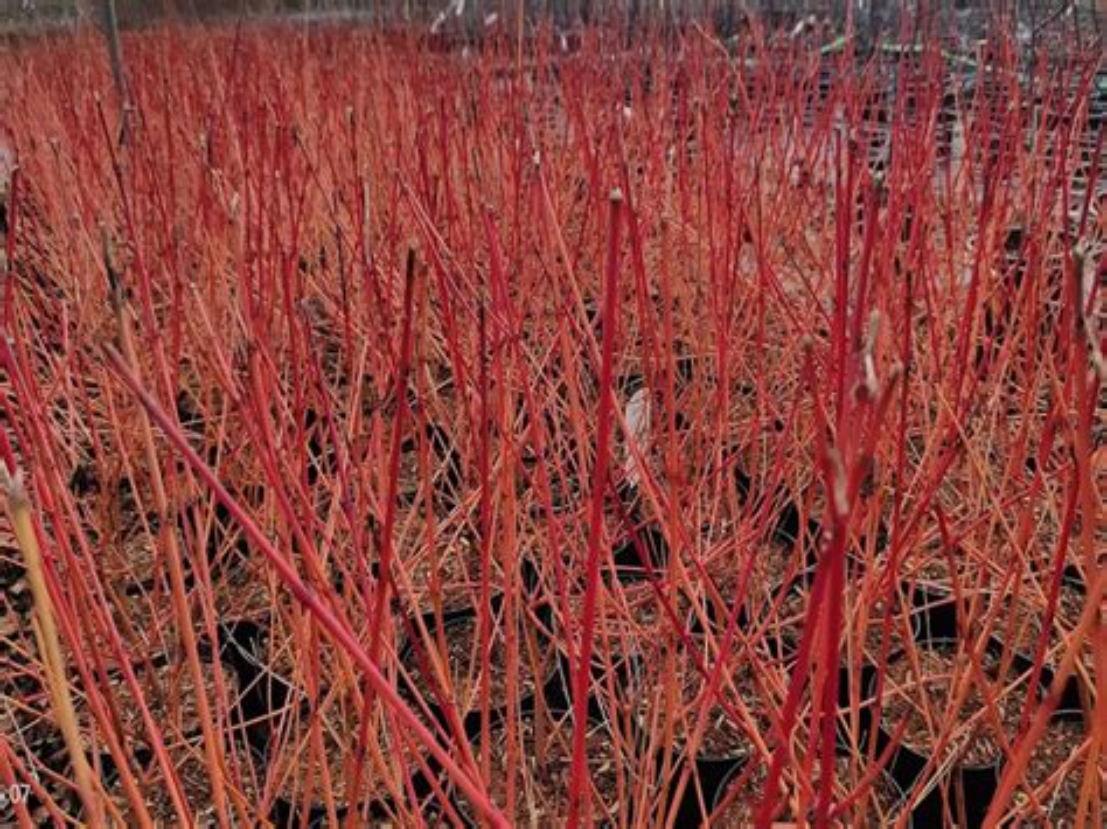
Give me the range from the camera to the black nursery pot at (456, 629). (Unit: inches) 63.3in
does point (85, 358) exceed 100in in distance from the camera nope
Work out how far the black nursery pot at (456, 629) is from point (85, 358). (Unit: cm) 48.0cm
